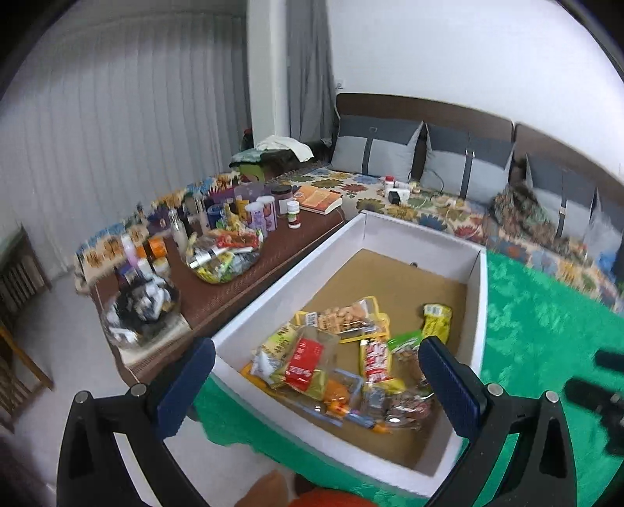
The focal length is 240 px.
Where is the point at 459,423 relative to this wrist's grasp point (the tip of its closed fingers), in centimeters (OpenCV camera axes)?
(5.4, 2.3, -6.7)

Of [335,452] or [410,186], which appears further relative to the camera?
[410,186]

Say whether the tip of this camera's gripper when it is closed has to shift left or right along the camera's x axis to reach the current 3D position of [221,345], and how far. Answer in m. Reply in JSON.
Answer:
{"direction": "left", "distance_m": 0.122}

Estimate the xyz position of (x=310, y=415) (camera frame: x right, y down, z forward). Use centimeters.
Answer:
(-0.7, 20.7, 29.0)

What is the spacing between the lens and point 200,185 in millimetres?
1125

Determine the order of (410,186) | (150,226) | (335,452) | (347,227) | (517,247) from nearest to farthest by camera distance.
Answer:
(335,452) → (347,227) → (517,247) → (150,226) → (410,186)

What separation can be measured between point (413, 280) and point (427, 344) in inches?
17.73

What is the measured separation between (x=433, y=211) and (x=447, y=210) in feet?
0.337

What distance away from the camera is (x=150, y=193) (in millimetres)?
2152

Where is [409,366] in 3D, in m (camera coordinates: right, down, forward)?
(0.147, 0.153, 0.330)

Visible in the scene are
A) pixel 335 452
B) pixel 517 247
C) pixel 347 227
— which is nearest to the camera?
pixel 335 452

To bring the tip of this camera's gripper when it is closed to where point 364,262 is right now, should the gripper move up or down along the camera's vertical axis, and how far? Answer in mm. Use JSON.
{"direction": "up", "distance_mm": 49}

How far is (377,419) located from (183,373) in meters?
0.287

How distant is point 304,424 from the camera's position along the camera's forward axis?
201mm

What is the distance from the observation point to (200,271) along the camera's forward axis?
0.622m

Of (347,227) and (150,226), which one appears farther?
(150,226)

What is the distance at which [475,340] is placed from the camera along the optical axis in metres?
0.266

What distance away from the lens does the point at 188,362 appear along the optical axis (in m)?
0.081

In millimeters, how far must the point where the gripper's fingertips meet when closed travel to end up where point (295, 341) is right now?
218

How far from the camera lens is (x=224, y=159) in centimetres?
272.6

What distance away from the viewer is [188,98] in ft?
6.388

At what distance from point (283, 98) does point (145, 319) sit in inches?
66.59

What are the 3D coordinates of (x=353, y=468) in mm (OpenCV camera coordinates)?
(36, 183, 161)

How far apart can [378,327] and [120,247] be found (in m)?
1.094

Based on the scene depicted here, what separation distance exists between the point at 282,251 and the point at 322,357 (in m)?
0.515

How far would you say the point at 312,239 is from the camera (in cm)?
86.6

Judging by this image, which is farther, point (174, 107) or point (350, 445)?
point (174, 107)
